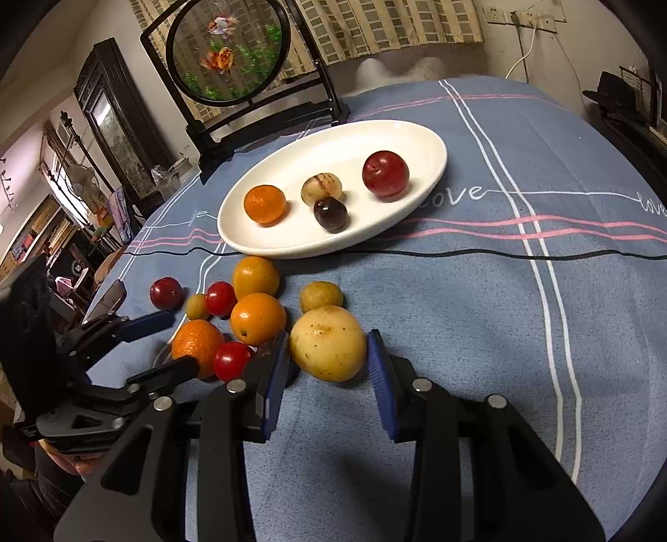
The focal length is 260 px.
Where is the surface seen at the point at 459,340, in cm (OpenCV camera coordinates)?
(7.2, 3.8, 12.7)

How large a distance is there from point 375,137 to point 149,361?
378 mm

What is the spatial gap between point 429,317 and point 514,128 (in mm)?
287

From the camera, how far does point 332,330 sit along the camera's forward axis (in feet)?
0.360

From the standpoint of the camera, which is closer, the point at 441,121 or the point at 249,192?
the point at 249,192

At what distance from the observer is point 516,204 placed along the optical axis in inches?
6.32

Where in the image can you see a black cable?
(500,253)

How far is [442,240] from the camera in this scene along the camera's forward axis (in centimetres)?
17.2

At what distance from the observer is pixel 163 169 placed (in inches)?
38.76

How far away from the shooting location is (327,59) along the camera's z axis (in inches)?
28.79

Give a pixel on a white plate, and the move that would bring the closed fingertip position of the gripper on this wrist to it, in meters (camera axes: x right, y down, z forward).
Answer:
(430, 146), offset (0.103, -0.168, 0.102)

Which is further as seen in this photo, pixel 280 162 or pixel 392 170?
pixel 280 162

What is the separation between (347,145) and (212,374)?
31.4 centimetres

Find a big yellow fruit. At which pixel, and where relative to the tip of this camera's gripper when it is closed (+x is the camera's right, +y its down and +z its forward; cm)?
(327, 342), offset (-0.2, -0.6, -2.1)

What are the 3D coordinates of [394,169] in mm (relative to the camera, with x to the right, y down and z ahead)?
(54, -87, 199)

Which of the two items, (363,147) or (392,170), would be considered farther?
(363,147)

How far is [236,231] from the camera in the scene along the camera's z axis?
0.255m

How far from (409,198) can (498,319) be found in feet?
0.326

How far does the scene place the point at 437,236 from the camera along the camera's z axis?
0.578 feet

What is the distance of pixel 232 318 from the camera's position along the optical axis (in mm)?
162
